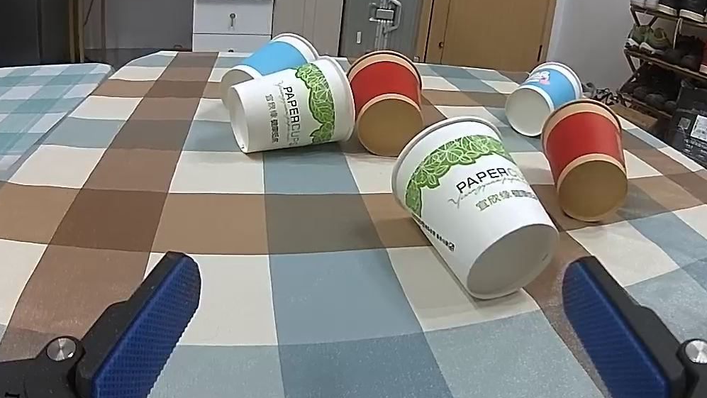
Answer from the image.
how wide would u say the green-leaf paper cup at [456, 179] is
Use centimeters. Round it.
6 centimetres
What's the depth to the red cup at [582, 137]? Use centimeters. Round it.
30 centimetres
What's the range from the camera to the green-leaf paper cup at [456, 179]? Use centimeters. Round it.
22 centimetres
